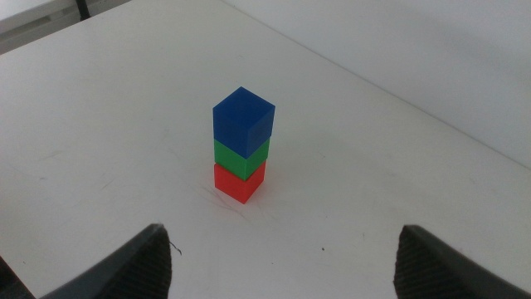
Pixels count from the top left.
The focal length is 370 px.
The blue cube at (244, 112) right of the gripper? no
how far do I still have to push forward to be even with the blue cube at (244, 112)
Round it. ~12 inches
